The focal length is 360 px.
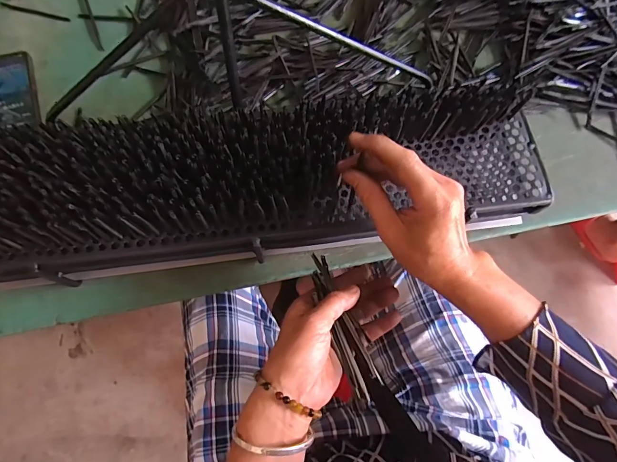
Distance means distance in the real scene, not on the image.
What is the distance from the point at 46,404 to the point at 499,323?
3.609 feet

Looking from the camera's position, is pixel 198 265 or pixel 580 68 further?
pixel 580 68

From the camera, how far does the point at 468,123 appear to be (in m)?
0.398

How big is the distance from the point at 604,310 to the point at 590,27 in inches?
35.61

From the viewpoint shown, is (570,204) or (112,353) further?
(112,353)

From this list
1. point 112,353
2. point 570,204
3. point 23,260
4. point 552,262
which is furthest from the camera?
point 552,262

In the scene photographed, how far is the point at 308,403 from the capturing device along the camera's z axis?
11.03 inches

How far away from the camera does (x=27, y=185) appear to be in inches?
12.02

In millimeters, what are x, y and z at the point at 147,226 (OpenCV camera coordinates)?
(-153, -4, 330)

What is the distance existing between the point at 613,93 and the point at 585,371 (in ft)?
1.467

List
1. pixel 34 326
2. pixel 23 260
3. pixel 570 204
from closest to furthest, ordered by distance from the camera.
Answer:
1. pixel 23 260
2. pixel 34 326
3. pixel 570 204

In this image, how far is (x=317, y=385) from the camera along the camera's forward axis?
0.288 metres

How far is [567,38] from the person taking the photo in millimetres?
532

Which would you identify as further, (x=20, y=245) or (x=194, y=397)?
(x=194, y=397)

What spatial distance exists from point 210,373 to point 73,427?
2.448 feet

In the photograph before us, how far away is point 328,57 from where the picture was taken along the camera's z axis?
0.509 meters

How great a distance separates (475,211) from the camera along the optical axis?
1.211 ft

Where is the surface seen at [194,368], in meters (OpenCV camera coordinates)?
(-0.147, 0.177, 0.452)

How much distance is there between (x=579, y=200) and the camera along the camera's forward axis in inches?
19.12

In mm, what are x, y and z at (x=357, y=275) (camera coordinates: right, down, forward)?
(48, 45, 364)

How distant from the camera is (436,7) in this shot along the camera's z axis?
0.554 metres

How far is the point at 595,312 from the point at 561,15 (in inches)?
36.38

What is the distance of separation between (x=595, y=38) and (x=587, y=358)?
1.518 feet
